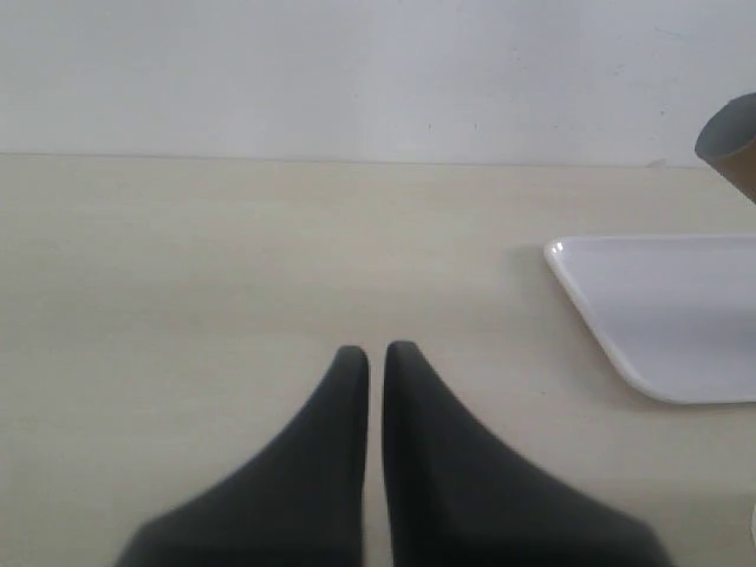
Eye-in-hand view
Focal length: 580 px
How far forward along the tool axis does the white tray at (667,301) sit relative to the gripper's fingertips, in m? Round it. 0.31 meters in the pointing direction.
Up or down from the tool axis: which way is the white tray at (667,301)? Move the gripper down.
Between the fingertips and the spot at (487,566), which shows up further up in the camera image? The fingertips are further up in the camera image.
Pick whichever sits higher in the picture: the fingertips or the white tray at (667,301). In the picture, the white tray at (667,301) appears higher than the fingertips.
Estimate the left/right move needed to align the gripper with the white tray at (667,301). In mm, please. Probably 224 millimeters right.
